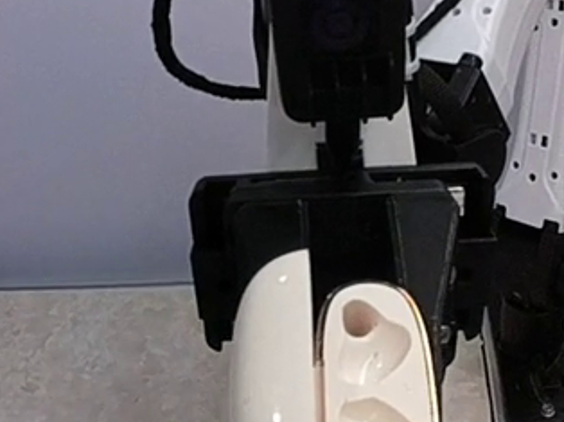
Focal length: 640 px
[request] Can you measure the spot at [218, 171] to the spot at [324, 342] in m?
[reply] Estimated: 0.642 m.
[request] What's the distance to the spot at [137, 203] from the camera position in m?
[reply] That's 0.797 m.
[request] How far back from the lens is the spot at [521, 148] in m?
[reply] Maybe 0.466 m.
[request] Need depth of the spot at [90, 263] from the camera. Report lengths in m.
[reply] That's 0.857 m.
[request] What's the distance from my viewpoint to the spot at [379, 184] in m?
[reply] 0.191 m or so.
[request] Can you tell me which is farther away, the spot at [218, 171] or the spot at [324, 342]?
[reply] That's the spot at [218, 171].
[request] What distance separates the spot at [137, 203] from the spot at [90, 263] in m?
[reply] Around 0.131 m, point to point.
